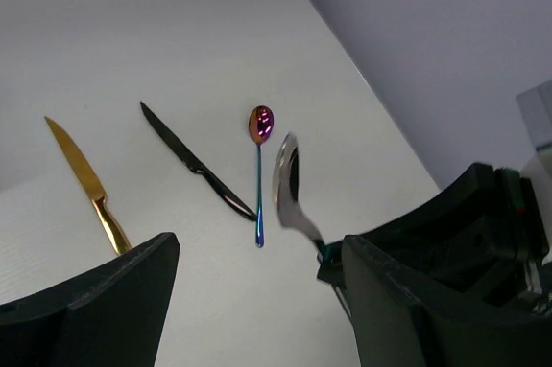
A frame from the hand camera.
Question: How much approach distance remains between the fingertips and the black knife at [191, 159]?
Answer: 11 inches.

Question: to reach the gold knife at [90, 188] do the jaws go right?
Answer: Nope.

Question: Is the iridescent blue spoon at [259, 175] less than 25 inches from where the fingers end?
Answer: Yep.

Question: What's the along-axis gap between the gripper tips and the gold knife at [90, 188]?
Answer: 8 inches.

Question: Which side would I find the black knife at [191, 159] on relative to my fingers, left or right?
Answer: Left.

